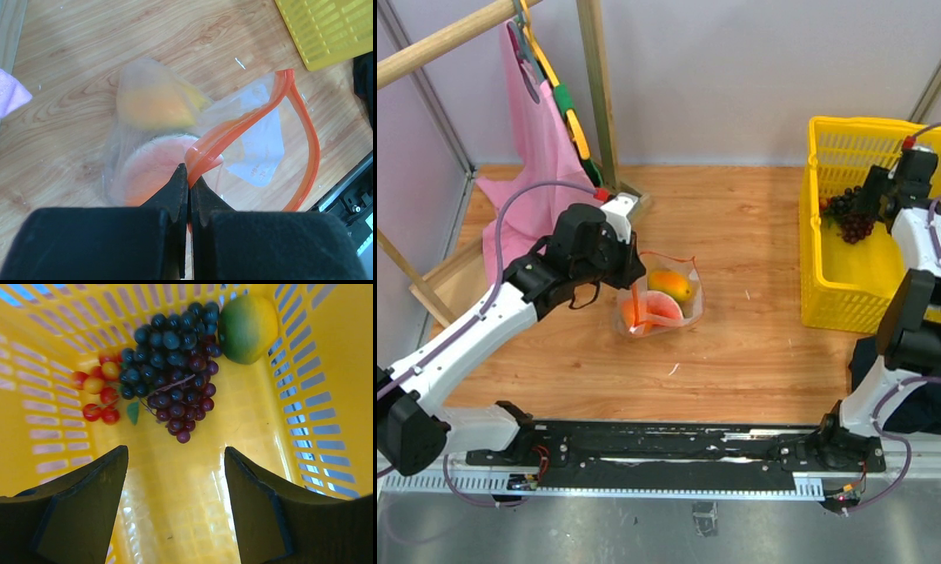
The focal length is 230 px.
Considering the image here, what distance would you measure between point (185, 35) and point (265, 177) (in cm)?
27.8

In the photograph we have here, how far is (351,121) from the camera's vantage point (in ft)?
1.519

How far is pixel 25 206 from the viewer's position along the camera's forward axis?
0.299 metres

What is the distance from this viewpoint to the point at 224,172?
0.378m

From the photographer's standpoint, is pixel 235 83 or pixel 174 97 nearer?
pixel 174 97

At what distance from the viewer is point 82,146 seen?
32.5 cm

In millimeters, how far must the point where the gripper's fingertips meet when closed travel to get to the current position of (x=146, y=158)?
170

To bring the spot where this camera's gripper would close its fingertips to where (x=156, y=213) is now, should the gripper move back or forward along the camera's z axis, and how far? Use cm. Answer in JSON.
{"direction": "back", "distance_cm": 11.4}

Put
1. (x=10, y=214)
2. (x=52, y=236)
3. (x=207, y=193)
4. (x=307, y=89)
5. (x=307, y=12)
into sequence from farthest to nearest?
(x=307, y=89)
(x=307, y=12)
(x=10, y=214)
(x=207, y=193)
(x=52, y=236)

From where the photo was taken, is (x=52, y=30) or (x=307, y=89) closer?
(x=52, y=30)

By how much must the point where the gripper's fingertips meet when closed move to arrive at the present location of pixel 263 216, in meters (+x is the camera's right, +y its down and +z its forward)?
(0.012, -0.007, -0.115)

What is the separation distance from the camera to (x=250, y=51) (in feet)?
1.355

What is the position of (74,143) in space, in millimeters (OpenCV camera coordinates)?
(-165, 2, 322)

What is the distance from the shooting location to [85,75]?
1.097 feet

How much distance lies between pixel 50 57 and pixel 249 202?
0.380 metres

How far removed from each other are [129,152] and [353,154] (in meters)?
0.439

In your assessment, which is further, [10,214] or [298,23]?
[298,23]

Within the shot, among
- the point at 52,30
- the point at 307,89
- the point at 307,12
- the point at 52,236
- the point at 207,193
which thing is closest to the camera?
the point at 52,236

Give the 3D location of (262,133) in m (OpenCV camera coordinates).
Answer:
(0.128, -0.016, 0.402)

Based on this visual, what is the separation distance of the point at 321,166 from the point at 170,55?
1.133 feet

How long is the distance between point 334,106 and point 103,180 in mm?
452

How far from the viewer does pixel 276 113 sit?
0.413 meters

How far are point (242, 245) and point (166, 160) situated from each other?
0.275m

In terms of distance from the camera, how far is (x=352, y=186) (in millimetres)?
441

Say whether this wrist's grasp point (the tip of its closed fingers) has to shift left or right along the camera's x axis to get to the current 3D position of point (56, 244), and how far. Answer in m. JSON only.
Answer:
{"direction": "left", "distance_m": 0.018}

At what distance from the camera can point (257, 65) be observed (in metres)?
0.415

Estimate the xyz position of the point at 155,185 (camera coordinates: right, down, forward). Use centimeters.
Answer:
(-4.8, 5.9, 31.2)
